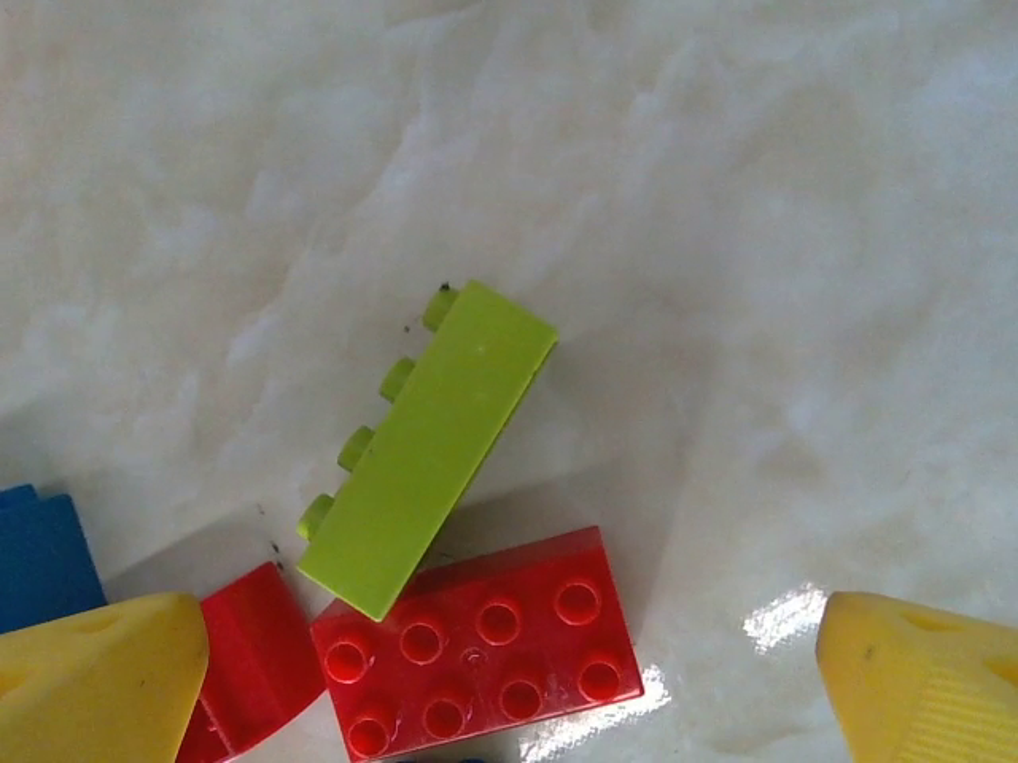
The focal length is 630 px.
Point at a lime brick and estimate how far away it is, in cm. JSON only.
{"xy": [427, 449], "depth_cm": 11.5}
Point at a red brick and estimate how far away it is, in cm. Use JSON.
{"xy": [477, 644], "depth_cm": 12.4}
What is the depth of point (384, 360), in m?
0.147
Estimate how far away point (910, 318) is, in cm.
13.8
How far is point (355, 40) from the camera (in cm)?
14.5
